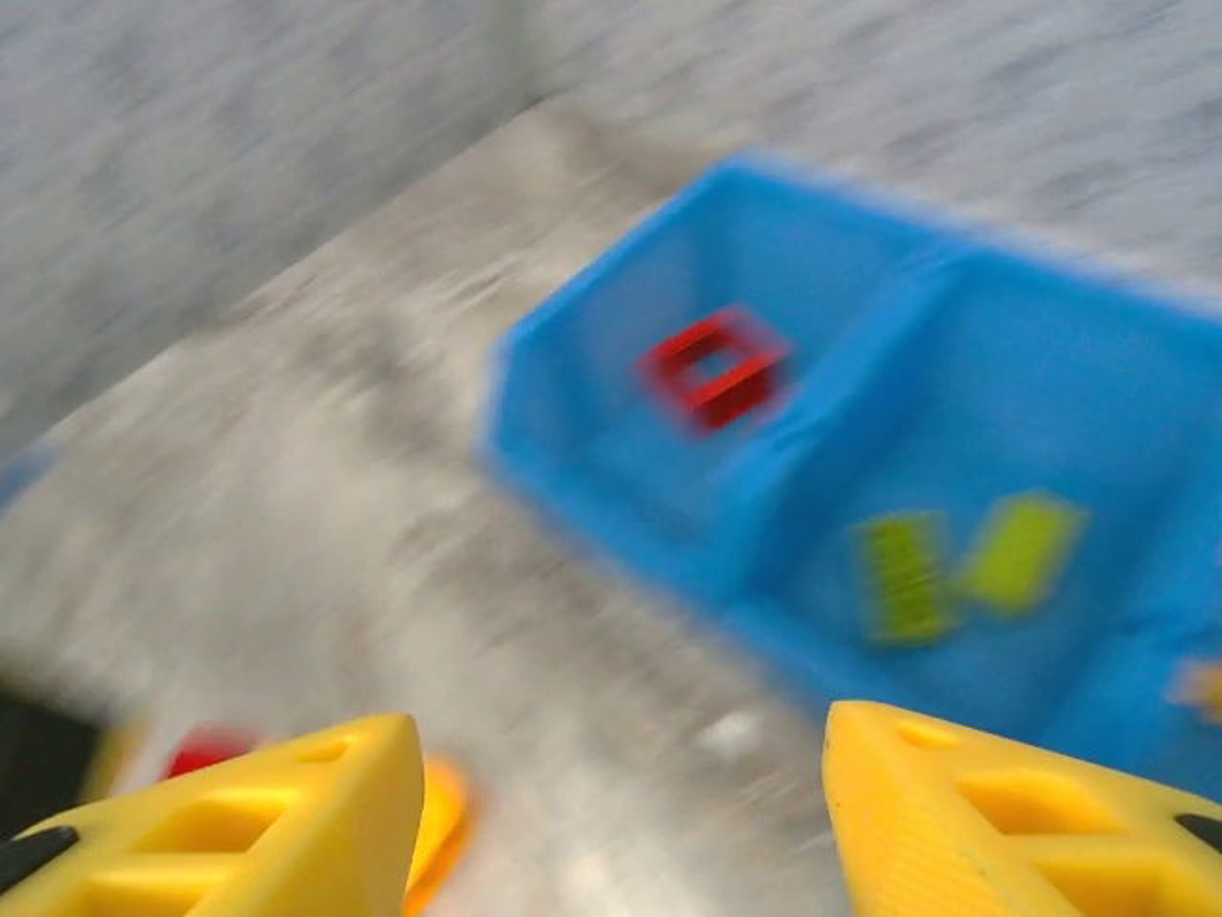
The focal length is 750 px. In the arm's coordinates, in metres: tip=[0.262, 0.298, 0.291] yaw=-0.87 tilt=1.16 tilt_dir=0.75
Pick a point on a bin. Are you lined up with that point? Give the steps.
Bin: at (573, 438)
Spot straight below the gripper: below the picture
Offset right in the picture ≈ -0.053 m
Offset up in the picture ≈ 0.272 m
Picture right, in the arm's axes = (cos(yaw), sin(yaw)) = (cos(-0.87), sin(-0.87)) = (0.645, -0.764)
Picture up, in the arm's axes = (-sin(yaw), cos(yaw)) = (0.764, 0.645)
Move = offset right · picture right + offset up · picture up = -0.053 · (0.645, -0.764) + 0.272 · (0.764, 0.645) = (0.174, 0.216) m
Target = tip + move = (0.262, 0.298) + (0.174, 0.216) = (0.436, 0.514) m
Length of the move = √(0.174² + 0.216²) = 0.277 m
Lined up (within 0.02 m)? 0.277 ≥ 0.02, so no
